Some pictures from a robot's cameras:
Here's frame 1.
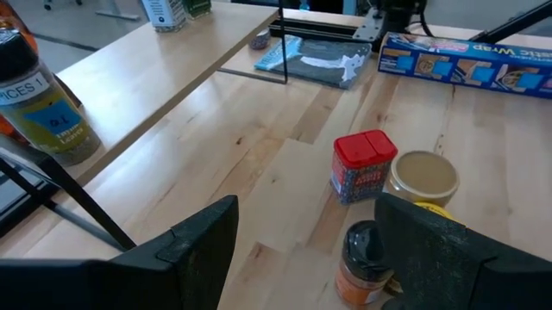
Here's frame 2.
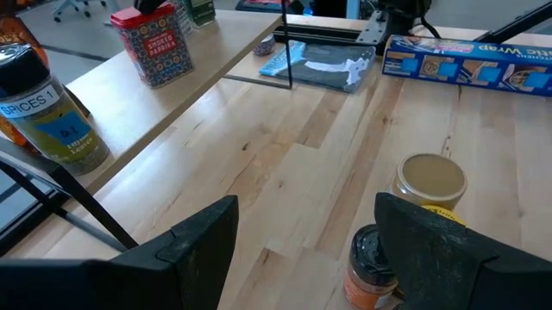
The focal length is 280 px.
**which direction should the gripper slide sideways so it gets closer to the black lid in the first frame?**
Left

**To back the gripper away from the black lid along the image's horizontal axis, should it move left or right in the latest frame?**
Right

